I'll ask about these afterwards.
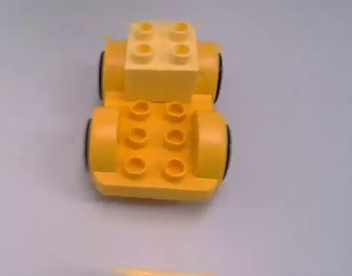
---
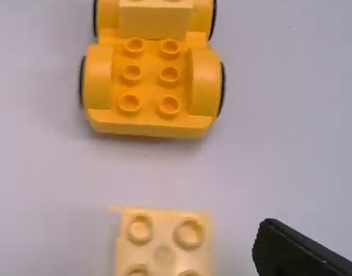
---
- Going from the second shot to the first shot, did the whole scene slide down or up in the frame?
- Down.
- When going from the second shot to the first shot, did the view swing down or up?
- Up.
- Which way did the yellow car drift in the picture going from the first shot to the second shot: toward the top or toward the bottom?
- Toward the top.
